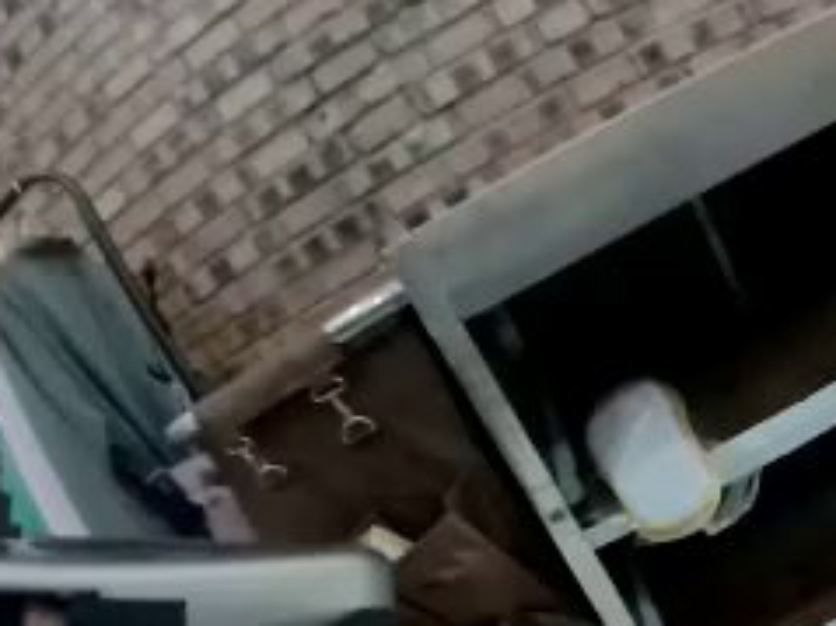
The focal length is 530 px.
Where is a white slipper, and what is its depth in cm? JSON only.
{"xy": [659, 456], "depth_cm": 49.8}
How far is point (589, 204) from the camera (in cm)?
40.2
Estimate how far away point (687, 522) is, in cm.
47.3
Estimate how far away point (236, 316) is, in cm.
101.4
